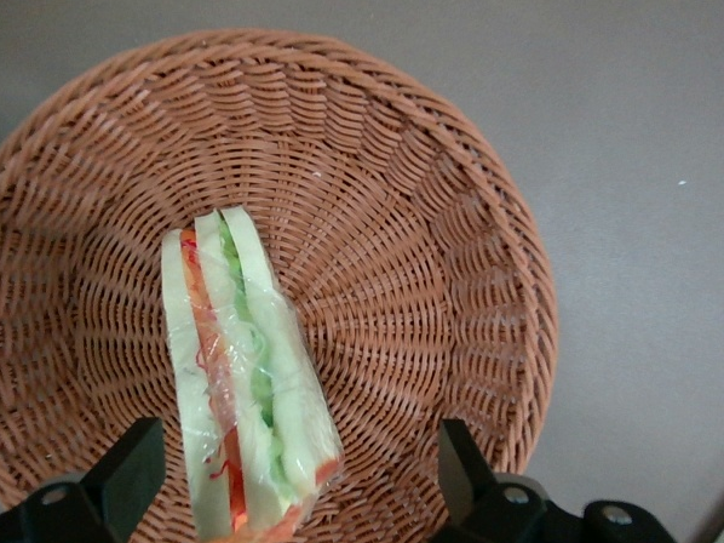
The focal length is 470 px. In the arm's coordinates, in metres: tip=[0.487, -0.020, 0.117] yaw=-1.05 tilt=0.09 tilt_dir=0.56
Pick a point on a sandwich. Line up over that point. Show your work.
Sandwich: at (262, 449)
Where the gripper would land: (307, 416)
Gap right in the image ~ -0.016 m
Gap up in the image ~ -0.007 m
Image right, in the arm's axes = (cos(yaw), sin(yaw)) = (cos(-1.05), sin(-1.05)) = (0.498, -0.867)
Image up, in the arm's axes = (-sin(yaw), cos(yaw)) = (0.867, 0.498)
Move = gap right * image right + gap up * image up = -0.016 * (0.498, -0.867) + (-0.007) * (0.867, 0.498) = (-0.014, 0.010) m
Goal = tip + move = (0.487, -0.020) + (-0.014, 0.010) = (0.473, -0.010) m
Distance to move = sqrt((-0.014)**2 + 0.010**2) = 0.017 m
Already lined up (within 0.02 m)? 0.017 < 0.02, so yes
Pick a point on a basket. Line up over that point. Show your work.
Basket: at (394, 221)
Where the gripper would land: (307, 416)
Gap right in the image ~ 0.043 m
Gap up in the image ~ 0.075 m
Image right, in the arm's axes = (cos(yaw), sin(yaw)) = (cos(-1.05), sin(-1.05)) = (0.498, -0.867)
Image up, in the arm's axes = (-sin(yaw), cos(yaw)) = (0.867, 0.498)
Move = gap right * image right + gap up * image up = 0.043 * (0.498, -0.867) + 0.075 * (0.867, 0.498) = (0.086, 0.000) m
Goal = tip + move = (0.487, -0.020) + (0.086, 0.000) = (0.573, -0.020) m
Distance to move = sqrt(0.086**2 + 0.000**2) = 0.086 m
Already lined up (within 0.02 m)? 0.086 >= 0.02, so no
